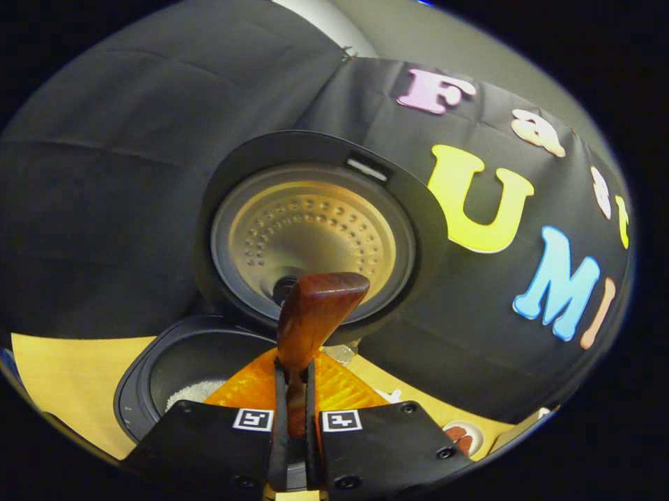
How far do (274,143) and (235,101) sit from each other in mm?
708

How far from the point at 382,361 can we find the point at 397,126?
0.895 m

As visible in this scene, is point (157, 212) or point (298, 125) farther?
point (298, 125)

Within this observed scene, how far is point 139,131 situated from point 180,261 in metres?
0.521

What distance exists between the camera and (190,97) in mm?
419

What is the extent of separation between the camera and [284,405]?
7.1cm

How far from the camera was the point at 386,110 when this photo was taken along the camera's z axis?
697 mm

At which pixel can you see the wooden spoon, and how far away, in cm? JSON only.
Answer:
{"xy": [313, 313], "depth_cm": 8.4}

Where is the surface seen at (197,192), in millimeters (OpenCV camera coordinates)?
(-432, -218, 604)

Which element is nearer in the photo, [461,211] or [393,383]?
[393,383]

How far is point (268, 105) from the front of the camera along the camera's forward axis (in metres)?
0.658

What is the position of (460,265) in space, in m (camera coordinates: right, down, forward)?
(0.367, 0.046, 0.574)

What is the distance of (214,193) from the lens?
149 millimetres

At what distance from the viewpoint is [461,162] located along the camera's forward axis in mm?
583

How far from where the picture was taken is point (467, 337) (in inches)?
21.39

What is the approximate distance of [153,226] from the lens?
0.518 meters

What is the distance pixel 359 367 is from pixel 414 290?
434 millimetres

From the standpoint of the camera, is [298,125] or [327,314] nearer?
[327,314]

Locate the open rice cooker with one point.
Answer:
(178, 369)
